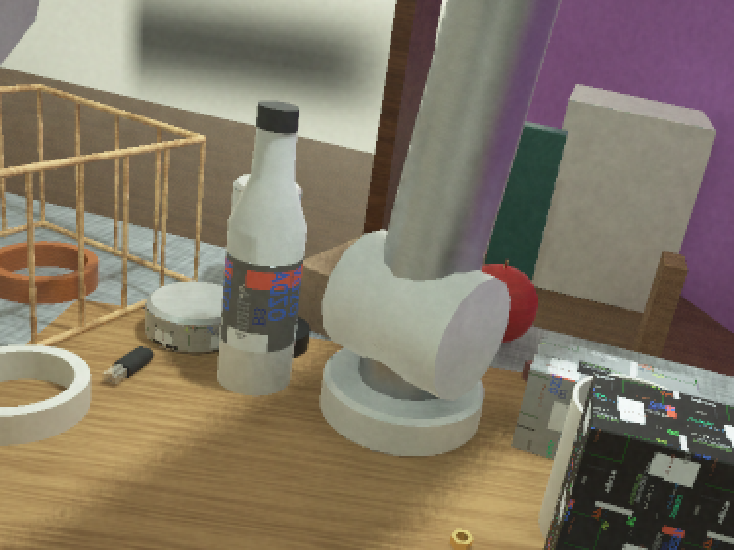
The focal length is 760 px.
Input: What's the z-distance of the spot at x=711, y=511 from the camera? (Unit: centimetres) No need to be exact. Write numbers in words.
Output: thirty-six centimetres
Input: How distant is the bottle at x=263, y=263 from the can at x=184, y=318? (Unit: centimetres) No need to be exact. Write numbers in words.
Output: twelve centimetres
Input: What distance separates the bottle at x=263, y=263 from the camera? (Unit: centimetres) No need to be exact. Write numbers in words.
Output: fifty-nine centimetres
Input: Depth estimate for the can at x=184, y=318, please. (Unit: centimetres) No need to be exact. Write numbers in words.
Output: sixty-seven centimetres
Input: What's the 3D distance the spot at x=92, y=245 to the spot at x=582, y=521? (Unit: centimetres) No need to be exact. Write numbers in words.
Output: sixty-five centimetres
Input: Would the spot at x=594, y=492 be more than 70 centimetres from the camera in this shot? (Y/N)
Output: N
